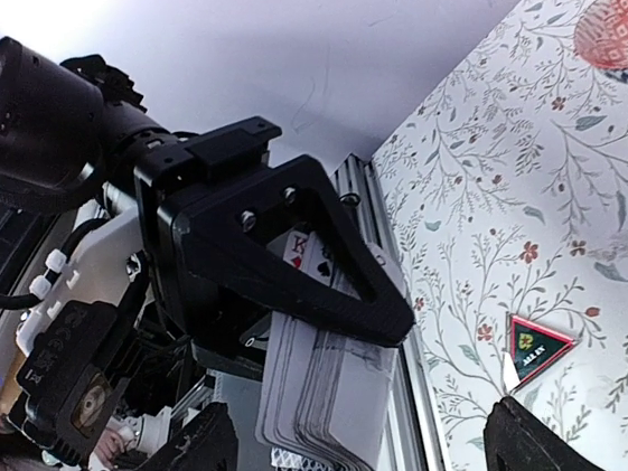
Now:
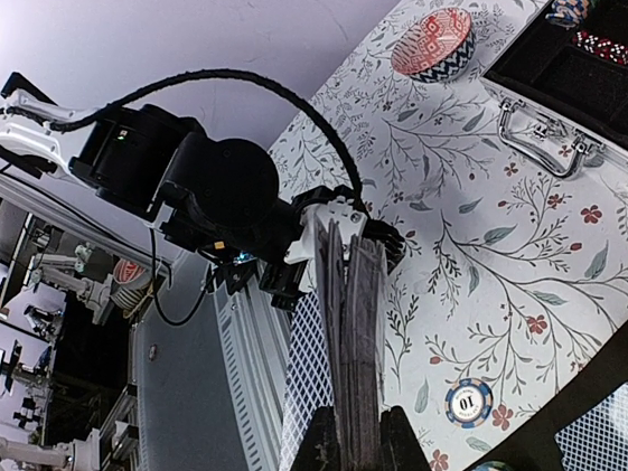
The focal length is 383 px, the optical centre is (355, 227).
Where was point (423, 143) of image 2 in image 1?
[617, 172]
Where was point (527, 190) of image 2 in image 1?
out of view
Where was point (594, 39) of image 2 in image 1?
out of view
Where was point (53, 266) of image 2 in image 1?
hidden
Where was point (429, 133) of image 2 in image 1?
[624, 159]
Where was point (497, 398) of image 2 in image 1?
out of view
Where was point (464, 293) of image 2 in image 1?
out of view
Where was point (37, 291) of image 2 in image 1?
hidden
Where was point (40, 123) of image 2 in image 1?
moved
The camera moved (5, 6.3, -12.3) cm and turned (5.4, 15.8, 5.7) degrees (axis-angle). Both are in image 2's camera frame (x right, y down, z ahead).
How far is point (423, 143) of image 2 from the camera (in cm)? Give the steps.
In image 1: (617, 172)
Lens distortion: too large to triangulate
Estimated depth ≈ 42.9 cm
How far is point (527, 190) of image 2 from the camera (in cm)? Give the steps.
In image 1: out of view, so can't triangulate
Estimated depth ≈ 31.0 cm
